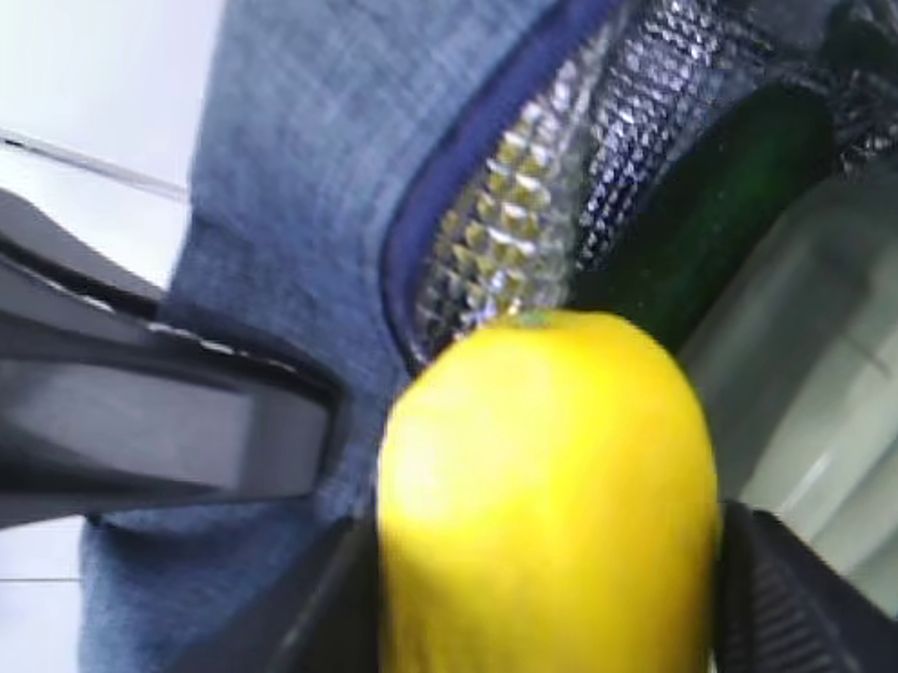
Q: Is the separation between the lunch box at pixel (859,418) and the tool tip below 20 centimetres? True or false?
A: True.
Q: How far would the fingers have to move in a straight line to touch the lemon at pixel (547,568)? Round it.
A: 2 centimetres.
